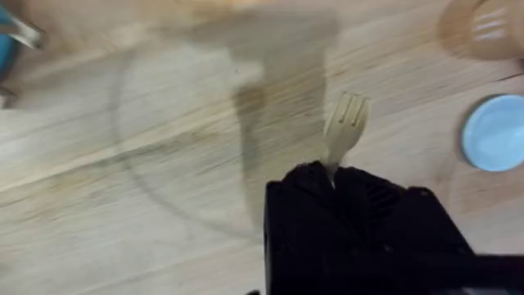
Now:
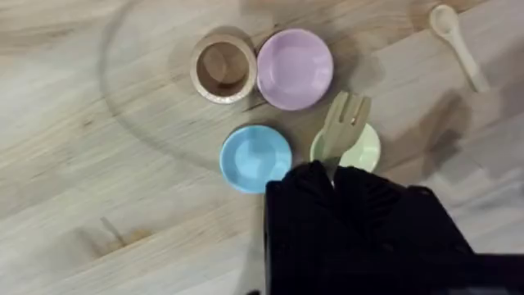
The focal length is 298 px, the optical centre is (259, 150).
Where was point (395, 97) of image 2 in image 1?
out of view
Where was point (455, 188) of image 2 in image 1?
out of view
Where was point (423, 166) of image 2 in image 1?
out of view
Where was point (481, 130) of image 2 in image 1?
out of view
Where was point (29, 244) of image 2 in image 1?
[237, 200]
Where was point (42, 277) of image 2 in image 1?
[236, 240]
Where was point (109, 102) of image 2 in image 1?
[366, 54]
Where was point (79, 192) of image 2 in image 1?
[306, 147]
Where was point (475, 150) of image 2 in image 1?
out of view
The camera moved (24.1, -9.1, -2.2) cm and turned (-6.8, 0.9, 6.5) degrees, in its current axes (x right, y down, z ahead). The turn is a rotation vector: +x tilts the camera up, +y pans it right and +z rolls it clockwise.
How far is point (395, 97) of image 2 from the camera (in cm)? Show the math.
Same point in image 1: out of view, so can't triangulate
Estimated depth ≈ 32.8 cm
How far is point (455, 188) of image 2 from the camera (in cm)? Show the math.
Same point in image 1: out of view, so can't triangulate
Estimated depth ≈ 37.1 cm
